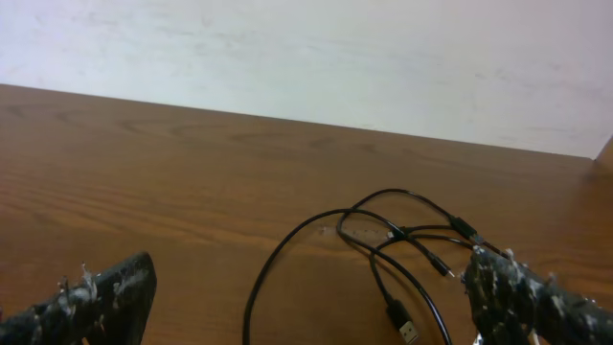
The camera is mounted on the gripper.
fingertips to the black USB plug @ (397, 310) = right by 8 cm, down by 15 cm, forward by 12 cm
